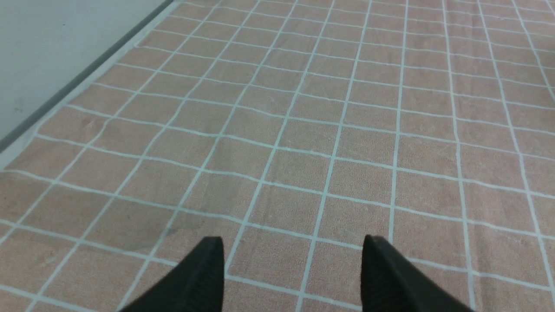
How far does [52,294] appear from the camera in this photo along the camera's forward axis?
222mm

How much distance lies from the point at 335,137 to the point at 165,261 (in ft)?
0.539

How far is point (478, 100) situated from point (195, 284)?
1.146 ft

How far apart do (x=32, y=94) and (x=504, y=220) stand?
419mm

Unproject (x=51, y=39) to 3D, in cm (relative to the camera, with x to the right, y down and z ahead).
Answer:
(-22.6, -12.1, 39.0)

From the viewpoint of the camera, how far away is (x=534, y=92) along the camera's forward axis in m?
0.370

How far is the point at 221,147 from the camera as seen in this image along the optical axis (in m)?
0.312

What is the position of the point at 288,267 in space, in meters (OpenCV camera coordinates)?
(0.005, 0.065, 0.237)

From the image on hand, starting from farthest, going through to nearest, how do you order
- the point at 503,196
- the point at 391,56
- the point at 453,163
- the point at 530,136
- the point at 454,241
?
the point at 391,56 → the point at 530,136 → the point at 453,163 → the point at 503,196 → the point at 454,241

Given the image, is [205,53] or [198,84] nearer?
[198,84]

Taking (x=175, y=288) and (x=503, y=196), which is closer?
(x=175, y=288)

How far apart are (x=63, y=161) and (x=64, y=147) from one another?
17 millimetres

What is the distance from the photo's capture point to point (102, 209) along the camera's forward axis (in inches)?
10.50

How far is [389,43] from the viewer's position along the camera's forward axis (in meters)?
0.436

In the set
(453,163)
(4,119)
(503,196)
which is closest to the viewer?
(503,196)

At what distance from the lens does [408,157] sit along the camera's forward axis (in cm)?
30.7

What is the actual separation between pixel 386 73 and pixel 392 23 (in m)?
0.113

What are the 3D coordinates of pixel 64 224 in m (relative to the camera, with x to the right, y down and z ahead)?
(-0.141, 0.042, 0.257)

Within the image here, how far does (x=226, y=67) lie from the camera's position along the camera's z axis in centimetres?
39.8

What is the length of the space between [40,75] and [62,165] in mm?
144

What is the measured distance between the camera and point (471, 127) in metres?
0.333

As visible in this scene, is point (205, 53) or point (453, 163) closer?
point (453, 163)

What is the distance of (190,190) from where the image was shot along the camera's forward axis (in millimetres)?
279
